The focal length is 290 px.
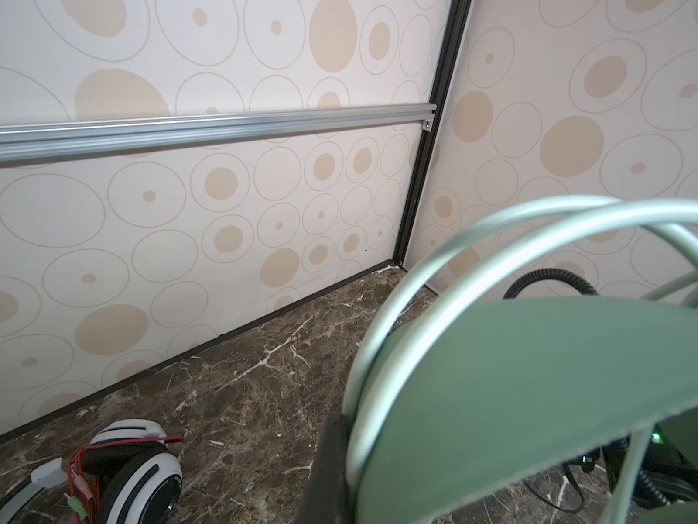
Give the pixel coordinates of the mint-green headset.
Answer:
[570,385]

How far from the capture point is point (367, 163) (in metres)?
0.720

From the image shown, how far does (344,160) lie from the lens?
0.673m

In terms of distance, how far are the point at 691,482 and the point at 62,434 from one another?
79.3cm

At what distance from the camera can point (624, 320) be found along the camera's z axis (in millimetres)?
62

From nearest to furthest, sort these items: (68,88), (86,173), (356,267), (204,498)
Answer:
(68,88), (86,173), (204,498), (356,267)

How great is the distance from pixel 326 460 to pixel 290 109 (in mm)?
560

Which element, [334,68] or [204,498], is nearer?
[204,498]

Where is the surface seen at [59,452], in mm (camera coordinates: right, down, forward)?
(-456, 280, 467)

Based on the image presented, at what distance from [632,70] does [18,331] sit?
3.410 feet

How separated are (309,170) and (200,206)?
8.88 inches

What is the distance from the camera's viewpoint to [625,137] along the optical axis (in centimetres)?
50.6

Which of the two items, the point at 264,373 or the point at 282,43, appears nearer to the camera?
the point at 282,43

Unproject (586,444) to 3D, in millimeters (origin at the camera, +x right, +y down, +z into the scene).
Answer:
(39, 28, 48)

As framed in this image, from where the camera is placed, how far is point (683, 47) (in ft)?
1.410

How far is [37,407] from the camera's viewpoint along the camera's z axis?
509 millimetres

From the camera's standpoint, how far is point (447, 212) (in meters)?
0.827

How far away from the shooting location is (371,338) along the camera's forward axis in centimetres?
9.0
